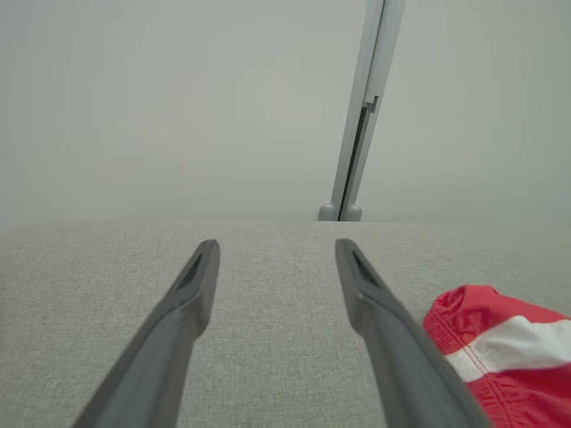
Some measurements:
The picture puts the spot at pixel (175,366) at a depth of 2.5 inches.
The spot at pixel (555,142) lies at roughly 28.6 inches from the camera.
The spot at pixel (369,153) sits 27.9 inches from the camera.
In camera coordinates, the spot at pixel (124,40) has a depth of 21.7 inches.
